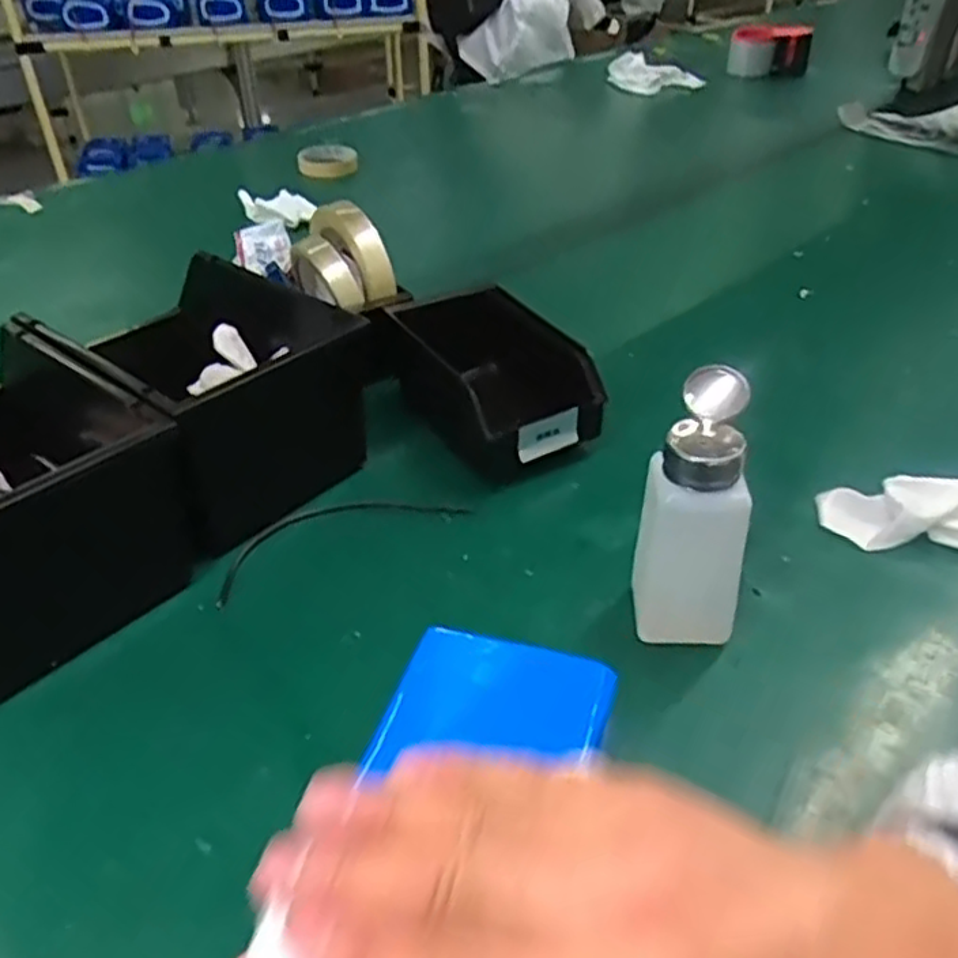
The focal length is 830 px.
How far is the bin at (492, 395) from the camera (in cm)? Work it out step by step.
Opposite edges: (423, 301), (513, 480)
Physical size ≈ 15.1 cm
Size in the image = sqrt((513 - 423)^2 + (480 - 301)^2) = 200 px
Depth = focal length * physical size / size in the image = 830 * 15.1 / 200 = 62.7 cm
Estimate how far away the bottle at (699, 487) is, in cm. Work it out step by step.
Opposite edges: (720, 364), (674, 644)
Physical size ≈ 15.5 cm
Size in the image = sqrt((720 - 674)^2 + (644 - 364)^2) = 284 px
Depth = focal length * physical size / size in the image = 830 * 15.5 / 284 = 45.3 cm
